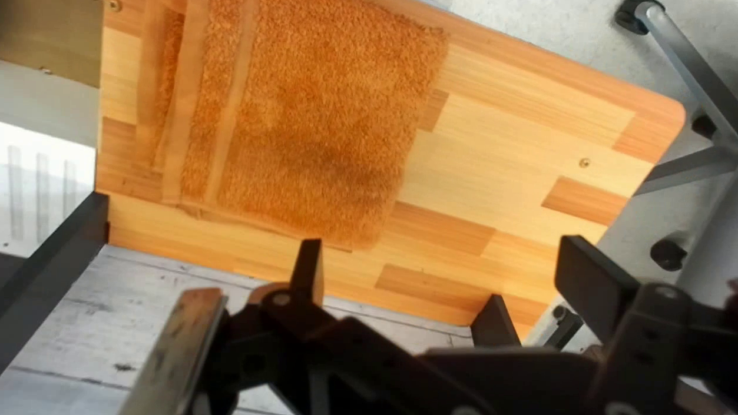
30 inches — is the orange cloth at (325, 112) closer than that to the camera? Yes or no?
yes
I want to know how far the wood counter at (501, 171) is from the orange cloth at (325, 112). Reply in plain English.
Close to 5.4 inches.
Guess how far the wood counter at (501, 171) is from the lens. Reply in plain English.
Its depth is about 12.7 inches.
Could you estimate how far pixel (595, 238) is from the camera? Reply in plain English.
Somewhere near 14.0 inches.
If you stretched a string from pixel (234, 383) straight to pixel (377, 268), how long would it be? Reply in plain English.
Approximately 10.4 inches.
